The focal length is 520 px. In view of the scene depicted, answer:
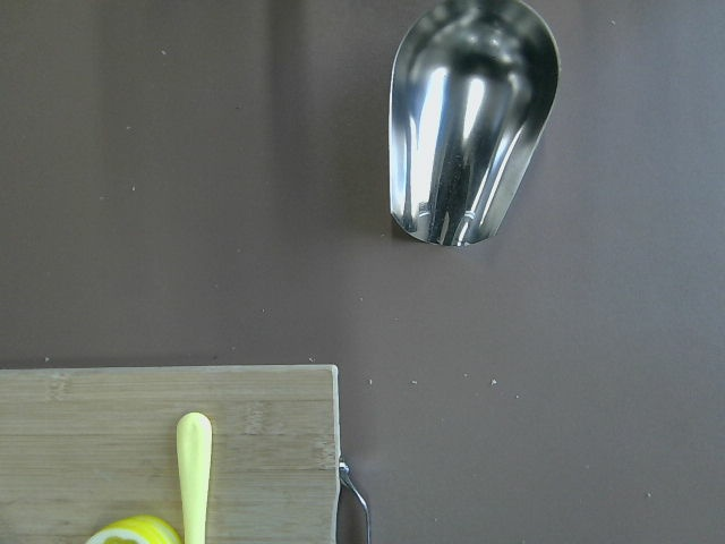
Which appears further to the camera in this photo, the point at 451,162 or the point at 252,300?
the point at 252,300

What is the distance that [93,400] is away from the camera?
0.345m

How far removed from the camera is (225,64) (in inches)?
13.98

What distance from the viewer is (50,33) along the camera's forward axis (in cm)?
36.5

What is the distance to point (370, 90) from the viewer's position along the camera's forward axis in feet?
1.140

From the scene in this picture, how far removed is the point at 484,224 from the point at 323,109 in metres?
0.132

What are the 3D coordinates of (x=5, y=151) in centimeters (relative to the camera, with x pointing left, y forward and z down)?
(25.2, 36.7, -8.4)

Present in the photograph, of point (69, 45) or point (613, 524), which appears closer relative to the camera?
point (613, 524)

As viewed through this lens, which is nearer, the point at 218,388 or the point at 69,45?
the point at 218,388

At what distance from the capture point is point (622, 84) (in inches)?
13.17

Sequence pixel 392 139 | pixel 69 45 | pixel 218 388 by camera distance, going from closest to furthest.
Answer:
pixel 392 139 < pixel 218 388 < pixel 69 45

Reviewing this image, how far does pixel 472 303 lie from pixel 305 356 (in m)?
0.116

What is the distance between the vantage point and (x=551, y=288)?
1.107 ft

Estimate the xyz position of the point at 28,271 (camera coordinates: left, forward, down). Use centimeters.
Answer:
(23.4, 36.5, 0.1)

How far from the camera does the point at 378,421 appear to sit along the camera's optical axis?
1.135 feet

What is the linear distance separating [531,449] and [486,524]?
0.057 meters

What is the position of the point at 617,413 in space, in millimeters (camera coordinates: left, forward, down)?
(-162, 334, 91)

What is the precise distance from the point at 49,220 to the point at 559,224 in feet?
1.135

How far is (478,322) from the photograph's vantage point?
341 mm

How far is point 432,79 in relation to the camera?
12.36 inches

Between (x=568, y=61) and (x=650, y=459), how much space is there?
0.260 m

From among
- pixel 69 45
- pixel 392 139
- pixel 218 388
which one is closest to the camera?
pixel 392 139

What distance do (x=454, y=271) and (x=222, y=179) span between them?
168mm
